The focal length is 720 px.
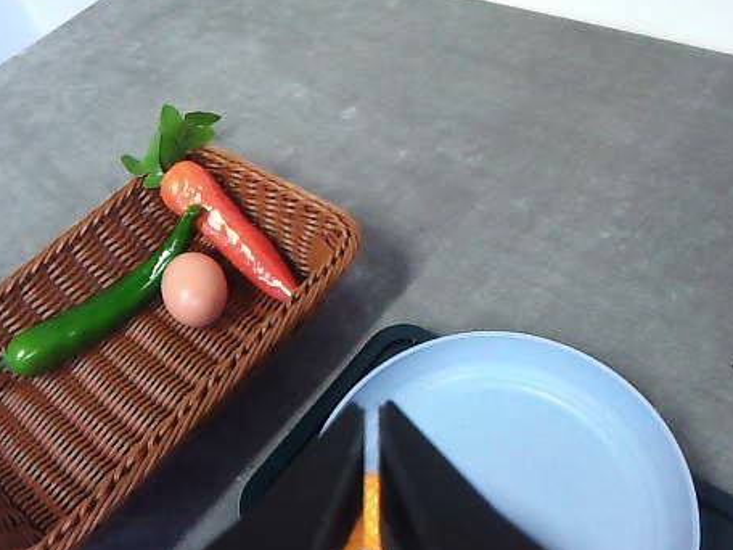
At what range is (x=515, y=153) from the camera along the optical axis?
575mm

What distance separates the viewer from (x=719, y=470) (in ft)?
1.288

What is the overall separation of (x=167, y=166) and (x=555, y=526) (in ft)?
1.154

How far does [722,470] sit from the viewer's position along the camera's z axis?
39.2cm

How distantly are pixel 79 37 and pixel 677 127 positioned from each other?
0.646 meters

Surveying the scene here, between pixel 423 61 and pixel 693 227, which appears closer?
pixel 693 227

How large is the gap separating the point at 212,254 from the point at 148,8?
1.502ft

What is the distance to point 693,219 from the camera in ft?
1.646

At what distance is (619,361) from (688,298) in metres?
0.066

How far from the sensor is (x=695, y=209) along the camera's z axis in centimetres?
50.7

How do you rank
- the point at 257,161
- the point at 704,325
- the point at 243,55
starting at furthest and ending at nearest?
the point at 243,55 > the point at 257,161 > the point at 704,325

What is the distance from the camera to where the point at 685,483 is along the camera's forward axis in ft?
1.179

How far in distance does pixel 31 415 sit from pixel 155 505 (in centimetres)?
11.5

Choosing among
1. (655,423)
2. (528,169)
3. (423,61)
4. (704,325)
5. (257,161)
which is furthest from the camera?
(423,61)

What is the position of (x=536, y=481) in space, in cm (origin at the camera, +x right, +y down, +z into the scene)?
(9.3, 11.3, 40.2)

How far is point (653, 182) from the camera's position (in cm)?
53.0

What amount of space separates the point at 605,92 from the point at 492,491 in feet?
1.185

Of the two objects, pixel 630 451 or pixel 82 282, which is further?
pixel 82 282

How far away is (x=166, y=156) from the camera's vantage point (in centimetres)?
52.5

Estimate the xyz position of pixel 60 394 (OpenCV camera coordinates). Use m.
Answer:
(-0.205, 0.080, 0.491)

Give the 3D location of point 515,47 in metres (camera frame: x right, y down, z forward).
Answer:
(0.138, -0.211, 0.665)

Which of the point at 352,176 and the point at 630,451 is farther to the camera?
the point at 352,176

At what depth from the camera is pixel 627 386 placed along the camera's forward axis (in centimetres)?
39.4
